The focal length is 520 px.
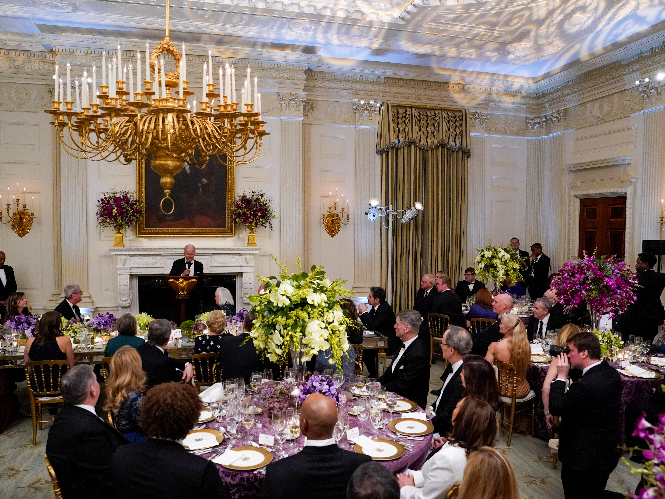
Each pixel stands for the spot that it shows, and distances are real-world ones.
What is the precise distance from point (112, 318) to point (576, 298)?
16.9 ft

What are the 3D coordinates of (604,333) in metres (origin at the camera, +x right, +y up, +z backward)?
(2.77, -0.85, -5.19)

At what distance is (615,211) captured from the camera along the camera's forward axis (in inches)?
371

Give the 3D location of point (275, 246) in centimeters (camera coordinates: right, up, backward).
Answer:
(-104, 5, -951)

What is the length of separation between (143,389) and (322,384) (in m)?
1.31

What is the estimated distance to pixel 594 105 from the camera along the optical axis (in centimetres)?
981

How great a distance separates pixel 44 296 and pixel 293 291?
750cm

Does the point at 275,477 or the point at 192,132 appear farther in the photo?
the point at 192,132

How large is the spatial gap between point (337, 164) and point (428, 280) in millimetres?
3252

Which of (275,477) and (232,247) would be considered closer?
(275,477)

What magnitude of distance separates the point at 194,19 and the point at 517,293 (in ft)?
24.2

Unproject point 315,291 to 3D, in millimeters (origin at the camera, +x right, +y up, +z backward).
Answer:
(-113, -283, -3470)

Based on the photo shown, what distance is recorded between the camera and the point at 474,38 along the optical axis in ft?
29.8

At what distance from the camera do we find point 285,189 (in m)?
9.42

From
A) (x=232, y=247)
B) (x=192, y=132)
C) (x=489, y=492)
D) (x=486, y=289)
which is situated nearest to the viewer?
(x=489, y=492)

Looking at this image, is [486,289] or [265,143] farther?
[265,143]

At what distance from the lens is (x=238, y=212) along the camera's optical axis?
29.8 ft

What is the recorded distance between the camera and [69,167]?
8686 millimetres

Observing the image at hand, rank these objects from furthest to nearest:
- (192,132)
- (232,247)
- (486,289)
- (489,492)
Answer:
(232,247)
(486,289)
(192,132)
(489,492)

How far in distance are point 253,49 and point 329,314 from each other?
6.98m

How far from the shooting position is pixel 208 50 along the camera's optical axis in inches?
303

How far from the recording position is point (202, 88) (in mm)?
8762

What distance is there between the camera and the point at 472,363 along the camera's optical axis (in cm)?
328
